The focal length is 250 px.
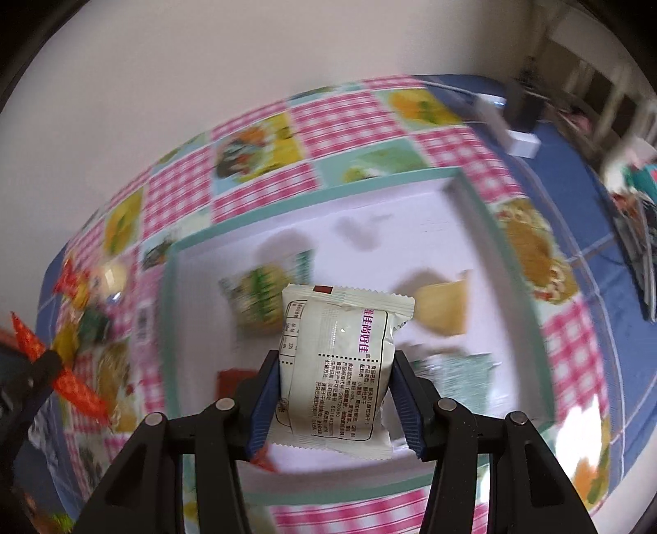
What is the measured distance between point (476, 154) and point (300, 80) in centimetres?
27.9

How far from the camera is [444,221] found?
0.670 feet

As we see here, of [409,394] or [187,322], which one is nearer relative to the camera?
[409,394]

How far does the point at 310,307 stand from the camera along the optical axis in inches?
4.56

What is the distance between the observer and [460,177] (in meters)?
0.19

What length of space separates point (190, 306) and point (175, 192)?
18.1cm

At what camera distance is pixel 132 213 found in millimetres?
287

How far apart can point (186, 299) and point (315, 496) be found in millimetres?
205

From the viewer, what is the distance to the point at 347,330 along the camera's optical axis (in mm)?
111

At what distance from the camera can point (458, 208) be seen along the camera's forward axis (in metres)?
0.21

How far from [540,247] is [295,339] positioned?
0.760 ft

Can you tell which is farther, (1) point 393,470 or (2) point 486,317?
(2) point 486,317

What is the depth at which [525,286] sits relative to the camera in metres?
0.15

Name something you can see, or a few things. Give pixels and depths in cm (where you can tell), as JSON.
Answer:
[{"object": "pink-checked cloth", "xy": [341, 119], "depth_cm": 27.4}, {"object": "white snack packet", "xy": [337, 362], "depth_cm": 10.6}, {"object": "blue cloth", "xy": [583, 214]}, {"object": "green-grey packet", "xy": [456, 370], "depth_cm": 13.9}, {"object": "white power adapter", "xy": [518, 140], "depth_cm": 20.3}, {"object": "shallow white tray", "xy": [263, 218], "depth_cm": 21.4}]

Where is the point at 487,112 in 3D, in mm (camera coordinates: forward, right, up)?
(237, 214, 245)

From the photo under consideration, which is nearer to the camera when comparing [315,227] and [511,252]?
[511,252]

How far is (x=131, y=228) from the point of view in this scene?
27.9cm

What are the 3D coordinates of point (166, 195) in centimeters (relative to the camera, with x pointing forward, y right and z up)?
(28.1, -23.3, 13.2)
